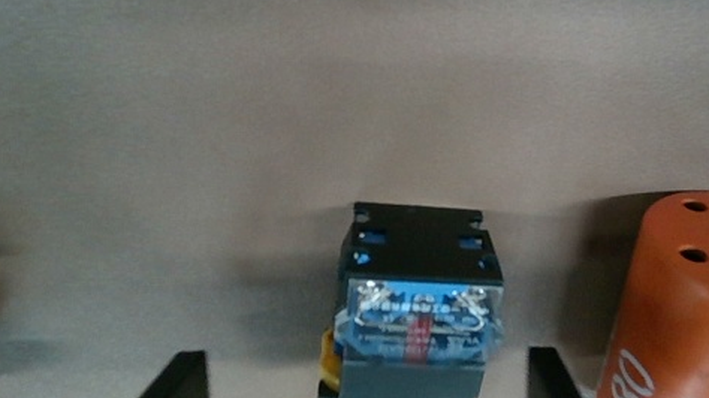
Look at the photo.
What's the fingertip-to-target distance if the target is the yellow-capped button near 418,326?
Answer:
My estimate: 1.9 in.
